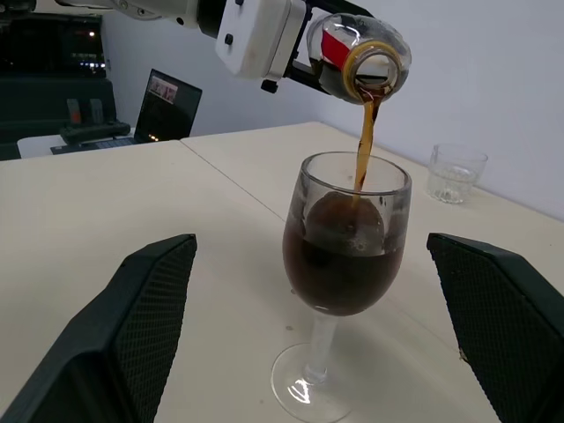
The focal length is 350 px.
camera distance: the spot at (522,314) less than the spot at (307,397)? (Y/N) Y
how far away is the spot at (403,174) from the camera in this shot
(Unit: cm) Around 18.7 cm
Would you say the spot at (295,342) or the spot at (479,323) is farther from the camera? The spot at (295,342)
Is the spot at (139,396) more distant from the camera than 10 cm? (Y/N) N
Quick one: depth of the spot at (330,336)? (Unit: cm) Around 24.5 cm
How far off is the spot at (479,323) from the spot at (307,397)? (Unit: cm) Around 20.0 cm
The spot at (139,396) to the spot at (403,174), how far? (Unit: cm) Around 16.3 cm
